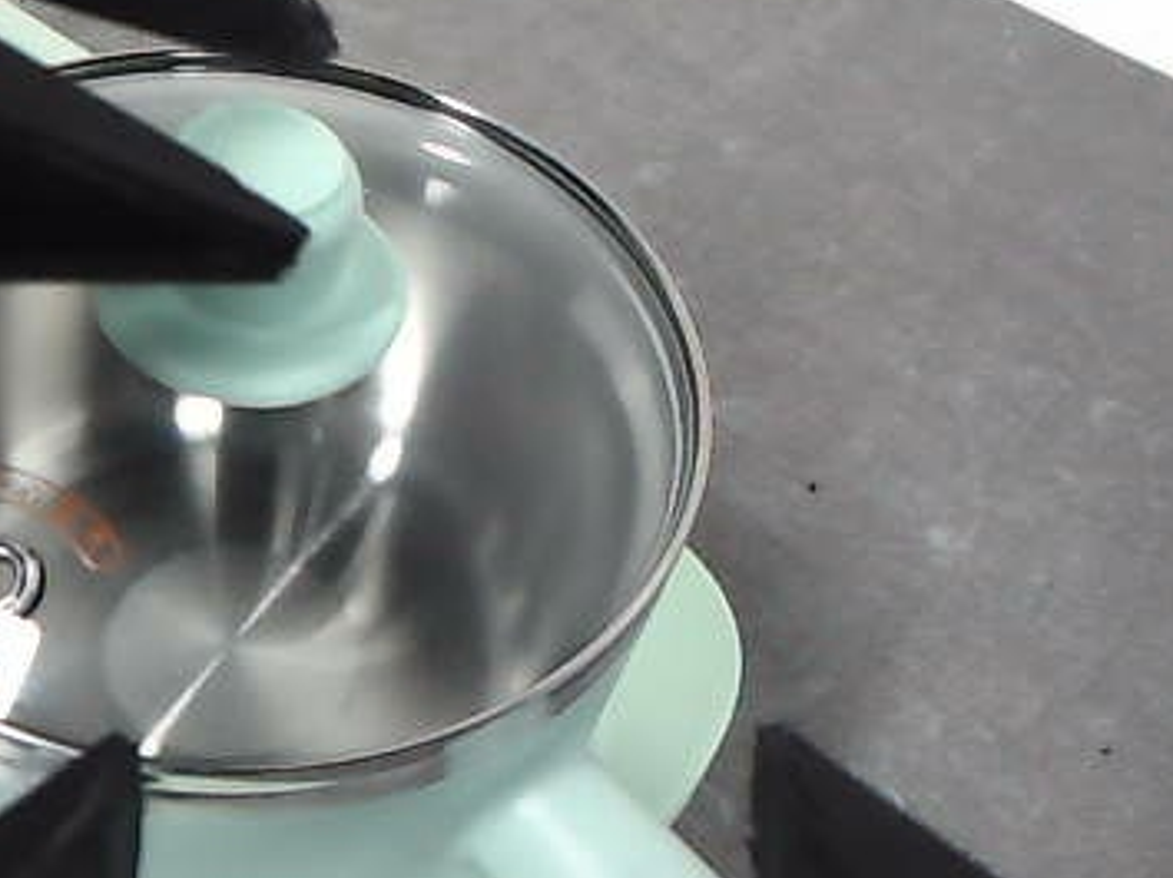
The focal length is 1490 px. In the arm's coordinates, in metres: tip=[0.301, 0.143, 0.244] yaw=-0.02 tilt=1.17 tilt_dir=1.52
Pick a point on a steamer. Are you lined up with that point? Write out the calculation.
Steamer: pixel (323, 876)
Going straight down, the gripper lands: below the image
Offset right in the image ≈ -0.010 m
Offset up in the image ≈ 0.047 m
Image right, in the arm's axes = (cos(yaw), sin(yaw)) = (cos(-0.02), sin(-0.02)) = (1.000, -0.020)
Image up, in the arm's axes = (-sin(yaw), cos(yaw)) = (0.020, 1.000)
Move = offset right × image right + offset up × image up = -0.010 × (1.000, -0.020) + 0.047 × (0.020, 1.000) = (-0.009, 0.047) m
Target = tip + move = (0.301, 0.143) + (-0.009, 0.047) = (0.292, 0.190) m
Length of the move = √((-0.009)² + 0.047²) = 0.048 m
Lined up (within 0.02 m)? 0.048 ≥ 0.02, so no
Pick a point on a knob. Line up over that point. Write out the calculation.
Knob: pixel (253, 342)
Going straight down, the gripper lands: below the image
Offset right in the image ≈ -0.027 m
Offset up in the image ≈ 0.100 m
Image right, in the arm's axes = (cos(yaw), sin(yaw)) = (cos(-0.02), sin(-0.02)) = (1.000, -0.020)
Image up, in the arm's axes = (-sin(yaw), cos(yaw)) = (0.020, 1.000)
Move = offset right × image right + offset up × image up = -0.027 × (1.000, -0.020) + 0.100 × (0.020, 1.000) = (-0.025, 0.101) m
Target = tip + move = (0.301, 0.143) + (-0.025, 0.101) = (0.276, 0.244) m
Length of the move = √((-0.025)² + 0.101²) = 0.104 m
Lined up to begin with (within 0.02 m)? 0.104 ≥ 0.02, so no
